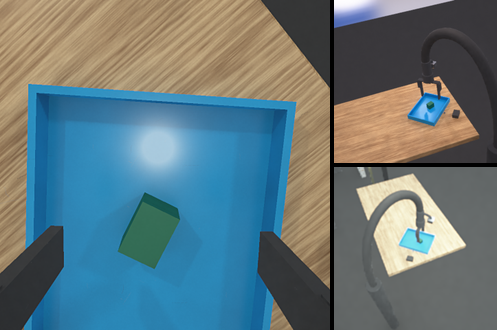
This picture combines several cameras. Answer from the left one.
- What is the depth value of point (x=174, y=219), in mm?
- 195 millimetres
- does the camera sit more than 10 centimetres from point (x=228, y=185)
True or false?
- true
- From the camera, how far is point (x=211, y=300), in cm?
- 23.0 centimetres
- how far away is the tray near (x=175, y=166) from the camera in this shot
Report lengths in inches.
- 8.6 inches
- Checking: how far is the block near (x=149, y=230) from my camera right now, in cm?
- 19.6 centimetres
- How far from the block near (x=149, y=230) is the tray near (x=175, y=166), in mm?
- 46 millimetres
